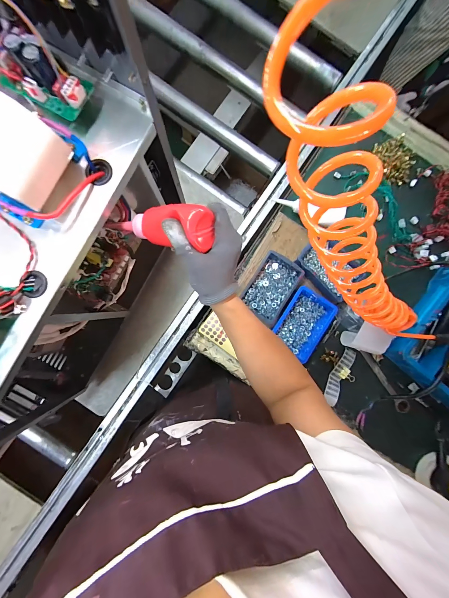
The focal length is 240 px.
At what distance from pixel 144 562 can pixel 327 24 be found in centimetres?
111.1

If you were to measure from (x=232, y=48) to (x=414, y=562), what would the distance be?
1.937 metres

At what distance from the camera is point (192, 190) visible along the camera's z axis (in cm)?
61.4

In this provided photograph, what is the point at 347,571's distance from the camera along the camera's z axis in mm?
151

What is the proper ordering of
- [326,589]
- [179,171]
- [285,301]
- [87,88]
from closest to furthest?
[326,589], [87,88], [285,301], [179,171]

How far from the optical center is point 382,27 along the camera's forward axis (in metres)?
0.648

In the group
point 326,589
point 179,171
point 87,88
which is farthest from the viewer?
point 179,171

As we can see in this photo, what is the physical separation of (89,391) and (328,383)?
0.572 m

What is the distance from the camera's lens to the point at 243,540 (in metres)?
0.165

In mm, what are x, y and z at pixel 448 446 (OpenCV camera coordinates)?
(550, 363, 599)

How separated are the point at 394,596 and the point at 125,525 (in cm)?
17.9

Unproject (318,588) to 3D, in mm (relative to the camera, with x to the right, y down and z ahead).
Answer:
(58, 180, 151)

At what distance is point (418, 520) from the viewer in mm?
171

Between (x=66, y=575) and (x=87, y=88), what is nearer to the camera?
(x=66, y=575)

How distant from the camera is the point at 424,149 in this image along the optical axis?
607mm

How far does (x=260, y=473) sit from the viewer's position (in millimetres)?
208

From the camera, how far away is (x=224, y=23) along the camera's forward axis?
4.108 feet

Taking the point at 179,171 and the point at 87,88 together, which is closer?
the point at 87,88

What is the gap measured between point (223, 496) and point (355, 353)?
50.8cm

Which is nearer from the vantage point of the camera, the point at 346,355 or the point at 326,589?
the point at 326,589

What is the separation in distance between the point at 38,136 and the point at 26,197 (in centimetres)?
5.6

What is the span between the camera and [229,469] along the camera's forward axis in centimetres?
21.6

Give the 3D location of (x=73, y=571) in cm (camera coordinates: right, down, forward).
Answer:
(-10.6, 19.1, 17.1)
